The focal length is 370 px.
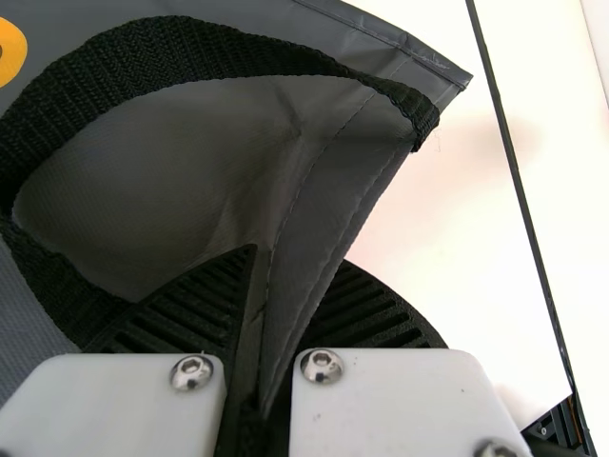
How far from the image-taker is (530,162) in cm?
50.8

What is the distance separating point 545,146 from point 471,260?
245 mm

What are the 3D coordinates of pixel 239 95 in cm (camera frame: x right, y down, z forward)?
(-3.7, -7.2, 21.1)

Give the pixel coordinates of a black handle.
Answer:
[189, 57]

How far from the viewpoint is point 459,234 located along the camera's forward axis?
421 millimetres

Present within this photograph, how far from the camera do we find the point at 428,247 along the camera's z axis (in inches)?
15.65

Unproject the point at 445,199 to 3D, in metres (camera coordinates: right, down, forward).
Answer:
(0.160, -0.026, 0.420)

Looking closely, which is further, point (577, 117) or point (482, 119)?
point (577, 117)

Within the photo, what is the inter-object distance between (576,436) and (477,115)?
0.432 meters

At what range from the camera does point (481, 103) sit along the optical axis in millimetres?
477

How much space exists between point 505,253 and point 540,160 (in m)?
0.167

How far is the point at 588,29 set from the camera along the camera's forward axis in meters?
0.639

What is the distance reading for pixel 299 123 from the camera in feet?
0.759

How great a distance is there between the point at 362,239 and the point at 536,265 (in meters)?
0.279

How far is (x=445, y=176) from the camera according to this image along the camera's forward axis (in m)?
0.426

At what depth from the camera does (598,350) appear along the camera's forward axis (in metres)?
0.524

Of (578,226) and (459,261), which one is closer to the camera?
(459,261)
